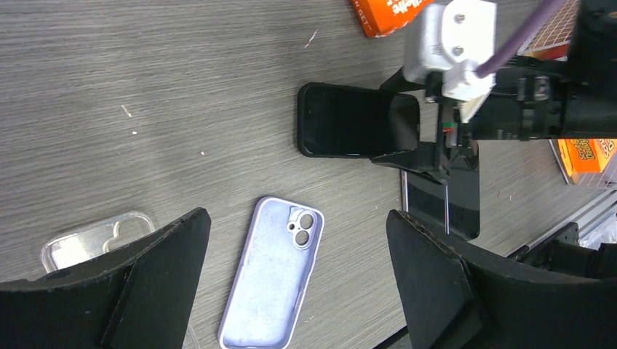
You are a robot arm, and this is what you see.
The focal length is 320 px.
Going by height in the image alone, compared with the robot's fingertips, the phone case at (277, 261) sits lower.
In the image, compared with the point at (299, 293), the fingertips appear higher.
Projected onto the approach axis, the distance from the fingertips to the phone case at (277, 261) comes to 0.056 m.
